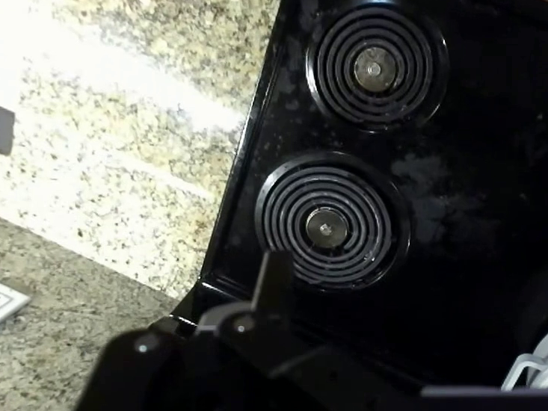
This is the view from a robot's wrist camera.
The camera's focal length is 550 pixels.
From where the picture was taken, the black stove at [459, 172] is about 71.0 centimeters away.
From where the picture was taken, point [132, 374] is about 10.1 centimeters away.
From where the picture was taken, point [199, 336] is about 12.3 centimeters away.
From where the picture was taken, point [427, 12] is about 65.0 centimeters away.
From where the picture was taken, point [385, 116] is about 71.2 centimeters away.
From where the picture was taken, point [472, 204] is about 71.9 centimeters away.
